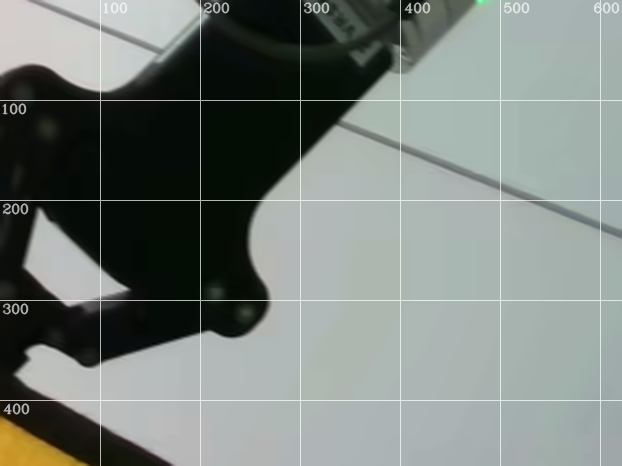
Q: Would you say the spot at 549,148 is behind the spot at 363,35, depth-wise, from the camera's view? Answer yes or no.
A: yes
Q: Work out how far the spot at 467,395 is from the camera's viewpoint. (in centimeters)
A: ~54.8 cm
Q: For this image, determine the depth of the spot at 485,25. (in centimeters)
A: ~66.7 cm
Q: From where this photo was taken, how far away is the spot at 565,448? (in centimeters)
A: ~52.6 cm
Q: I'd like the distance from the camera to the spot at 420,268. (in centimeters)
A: ~58.9 cm
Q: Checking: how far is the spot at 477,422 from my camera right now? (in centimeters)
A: ~54.0 cm
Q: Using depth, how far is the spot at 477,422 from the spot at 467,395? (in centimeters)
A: ~1.4 cm
